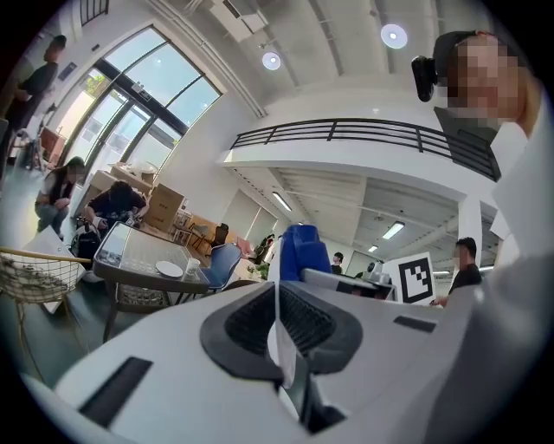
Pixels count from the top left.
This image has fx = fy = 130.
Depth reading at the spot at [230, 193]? 4.50 m
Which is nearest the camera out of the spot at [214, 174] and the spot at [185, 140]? The spot at [185, 140]
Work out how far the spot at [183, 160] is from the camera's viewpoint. 3.01 m
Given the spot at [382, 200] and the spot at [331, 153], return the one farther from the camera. The spot at [382, 200]
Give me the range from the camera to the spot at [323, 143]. 1.94 m
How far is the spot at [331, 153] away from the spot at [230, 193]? 3.67 m
